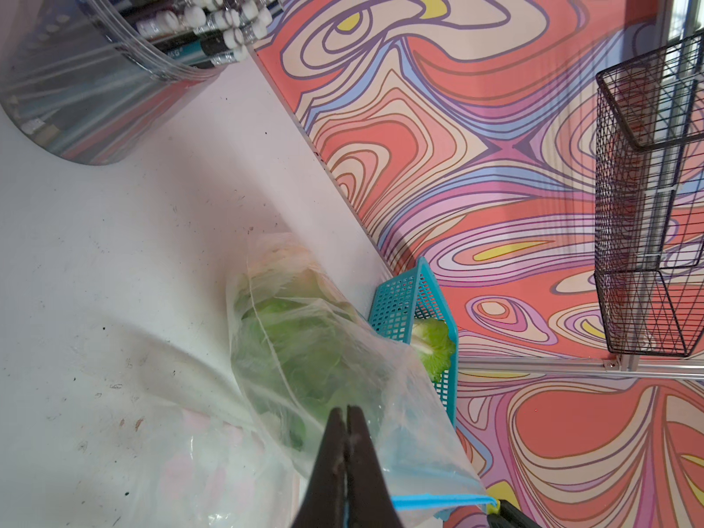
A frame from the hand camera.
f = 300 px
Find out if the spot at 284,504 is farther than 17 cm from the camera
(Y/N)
Y
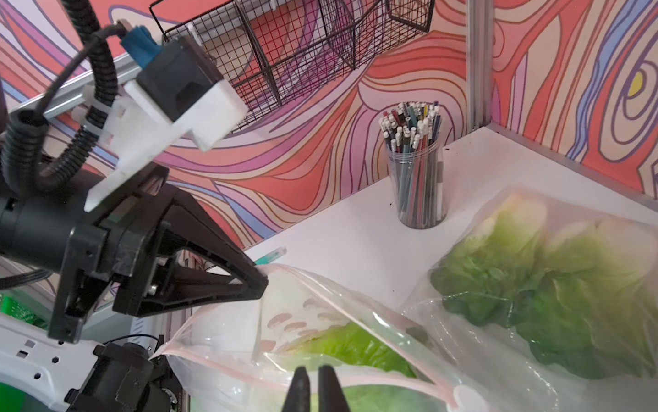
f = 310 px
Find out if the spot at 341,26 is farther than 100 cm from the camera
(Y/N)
N
